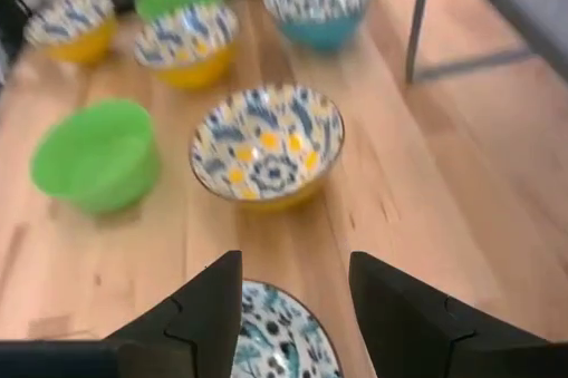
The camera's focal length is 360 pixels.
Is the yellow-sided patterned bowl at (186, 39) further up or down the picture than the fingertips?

up

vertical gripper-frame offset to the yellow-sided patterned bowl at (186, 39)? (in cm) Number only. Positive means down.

-8.9

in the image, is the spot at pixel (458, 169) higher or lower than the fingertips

higher

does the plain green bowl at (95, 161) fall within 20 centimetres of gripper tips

no

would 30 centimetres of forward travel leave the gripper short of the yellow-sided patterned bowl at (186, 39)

yes

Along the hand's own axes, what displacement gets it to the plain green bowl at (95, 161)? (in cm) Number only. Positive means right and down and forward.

-18.6, 3.5, 27.6

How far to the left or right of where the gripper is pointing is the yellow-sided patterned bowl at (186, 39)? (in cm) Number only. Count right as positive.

-10.3

